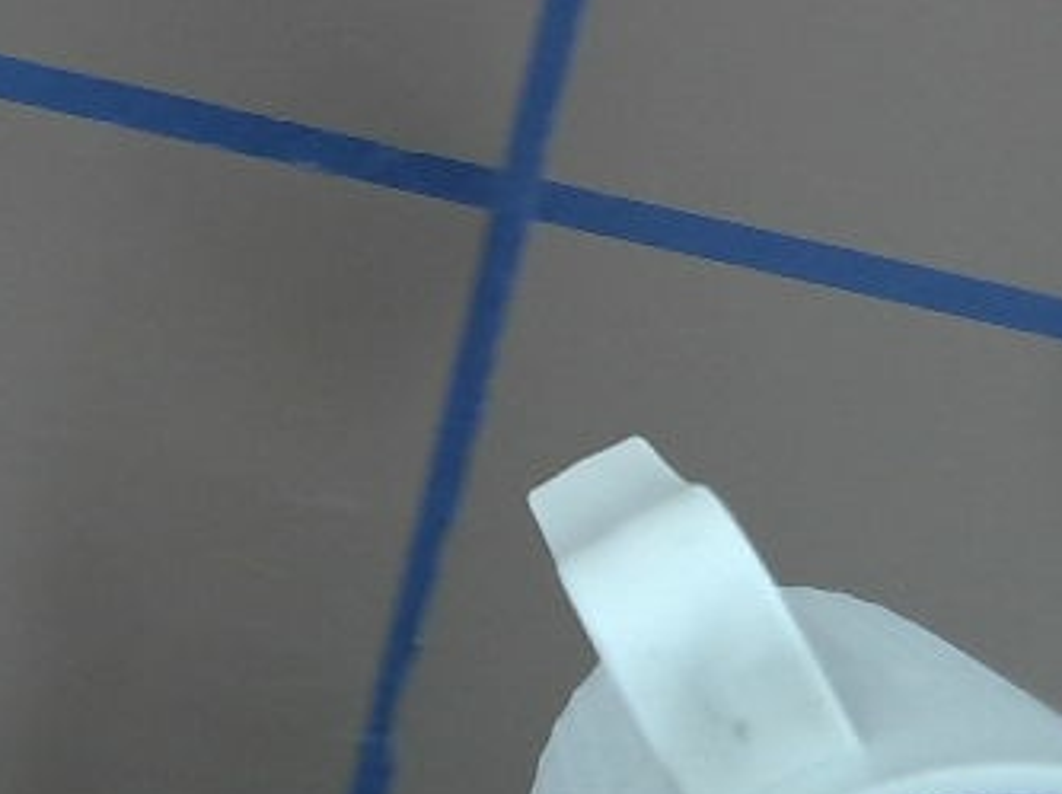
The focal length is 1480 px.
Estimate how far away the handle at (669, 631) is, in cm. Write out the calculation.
Physical span ≈ 2.0 cm
Opposite edges: (607, 666), (769, 576)
Span in pixels = √((769 - 607)² + (666 - 576)²) = 185 px
Depth = focal length · physical span / span in pixels = 1480 · 2.0 / 185 = 16.0 cm
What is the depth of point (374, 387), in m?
0.36
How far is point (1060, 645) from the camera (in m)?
0.37
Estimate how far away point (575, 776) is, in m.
0.20
